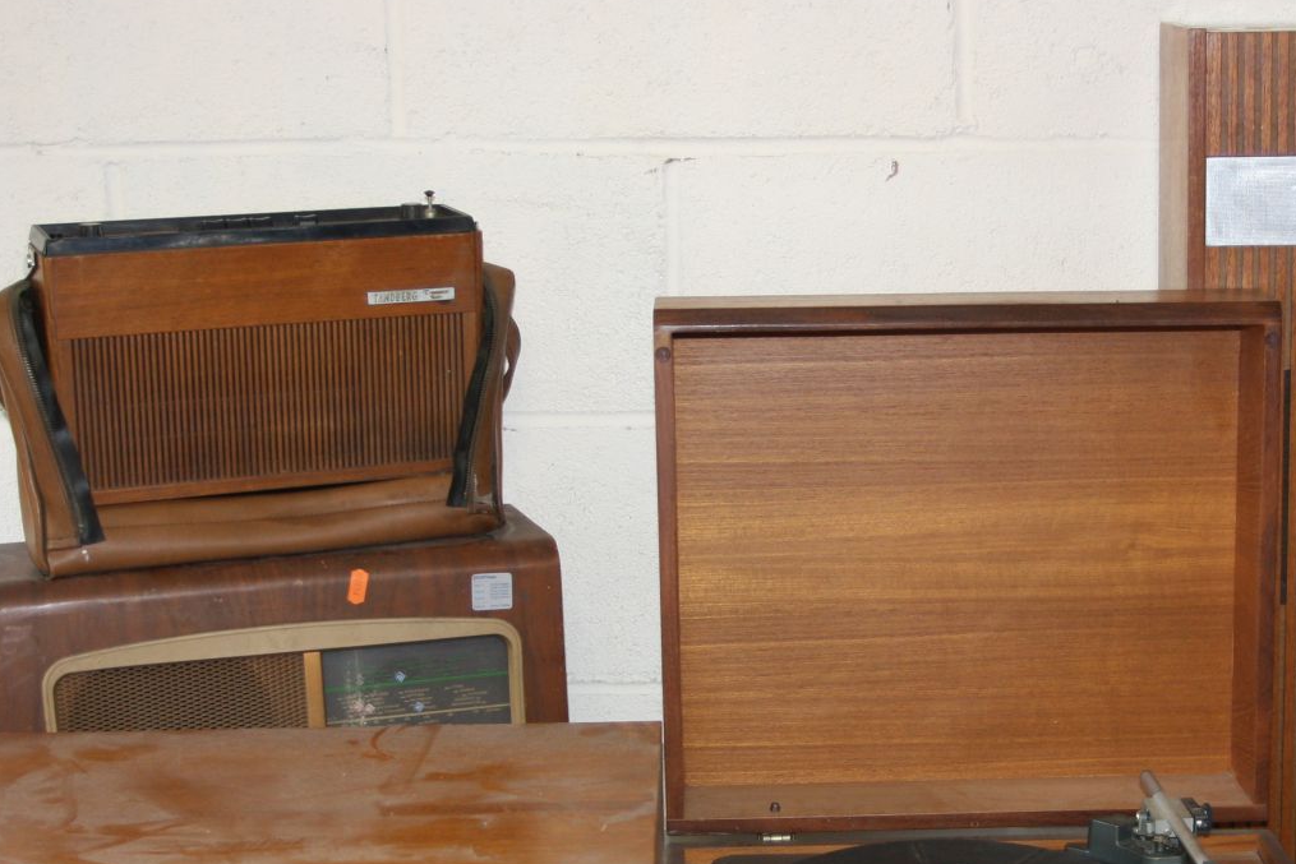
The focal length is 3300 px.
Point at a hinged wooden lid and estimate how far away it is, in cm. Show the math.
Position in the image: (964, 554)
Edges: (665, 591), (1272, 518)
Apparent size = √((1272 - 665)² + (591 - 518)²) = 611 px
True size ≈ 42.7 cm
Distance = focal length × true size / apparent size = 3300 × 42.7 / 611 = 230.6 cm
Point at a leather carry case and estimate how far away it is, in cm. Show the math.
Position in the image: (254, 389)
Edges: (5, 407), (516, 361)
Apparent size = √((516 - 5)² + (407 - 361)²) = 513 px
True size ≈ 34.7 cm
Distance = focal length × true size / apparent size = 3300 × 34.7 / 513 = 223.2 cm
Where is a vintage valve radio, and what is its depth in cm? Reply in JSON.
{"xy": [281, 640], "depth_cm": 223.2}
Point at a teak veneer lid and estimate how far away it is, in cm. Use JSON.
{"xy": [252, 835], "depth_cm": 199.6}
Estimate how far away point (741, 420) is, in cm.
228.2
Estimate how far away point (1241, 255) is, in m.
2.304
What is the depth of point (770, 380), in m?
2.280
